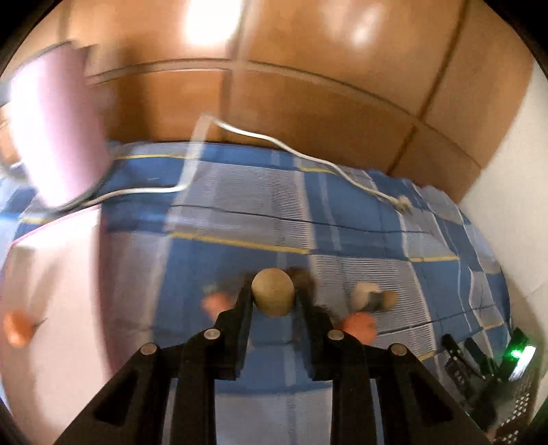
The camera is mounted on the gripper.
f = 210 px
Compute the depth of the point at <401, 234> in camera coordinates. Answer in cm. approx. 29.8 cm
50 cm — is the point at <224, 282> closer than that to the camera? yep
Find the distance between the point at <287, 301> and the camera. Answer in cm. approx. 11.4 cm
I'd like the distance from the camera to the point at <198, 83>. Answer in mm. approx. 269 mm
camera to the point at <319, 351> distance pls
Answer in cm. approx. 6.9 cm
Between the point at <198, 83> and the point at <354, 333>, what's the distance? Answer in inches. approx. 16.5 in
